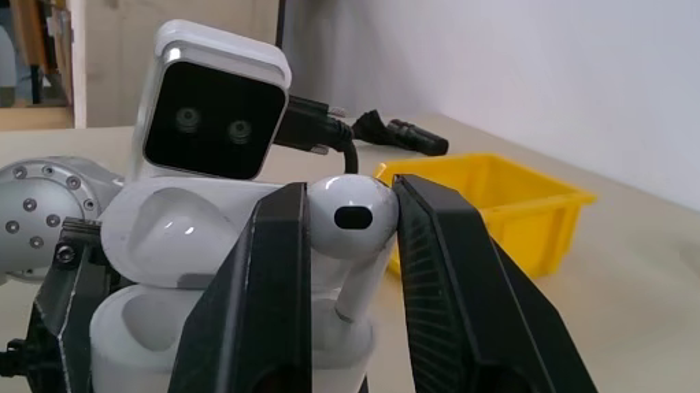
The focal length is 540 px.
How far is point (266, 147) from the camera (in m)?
0.186
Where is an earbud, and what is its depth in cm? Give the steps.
Position in the image: (354, 210)
Endpoints: (351, 175), (356, 258)
Size in the image = √((356 - 351)² + (258 - 175)²) = 83 px
Physical size ≈ 1.5 cm
Depth = focal length × physical size / size in the image = 540 × 1.5 / 83 = 9.8 cm
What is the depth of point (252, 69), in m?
0.175
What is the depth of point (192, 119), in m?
0.176
